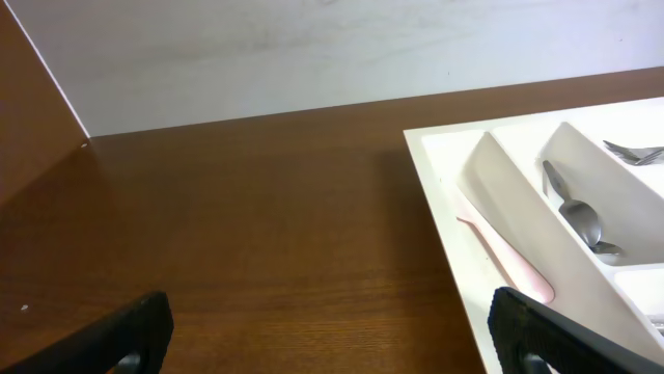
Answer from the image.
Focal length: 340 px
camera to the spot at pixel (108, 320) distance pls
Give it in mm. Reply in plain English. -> Measured from the camera, the spot at pixel (108, 320) is 73 millimetres away.
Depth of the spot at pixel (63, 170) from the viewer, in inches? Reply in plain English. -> The range from the camera to the spot at pixel (63, 170) is 22.1 inches.
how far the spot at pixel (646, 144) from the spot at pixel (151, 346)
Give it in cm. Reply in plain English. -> The estimated distance from the spot at pixel (151, 346) to the spot at pixel (646, 144) is 50.9 centimetres.
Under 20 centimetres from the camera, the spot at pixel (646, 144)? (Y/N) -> N
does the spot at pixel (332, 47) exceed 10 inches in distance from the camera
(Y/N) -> Y
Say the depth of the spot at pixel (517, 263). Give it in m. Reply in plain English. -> The spot at pixel (517, 263) is at a depth of 0.284 metres.
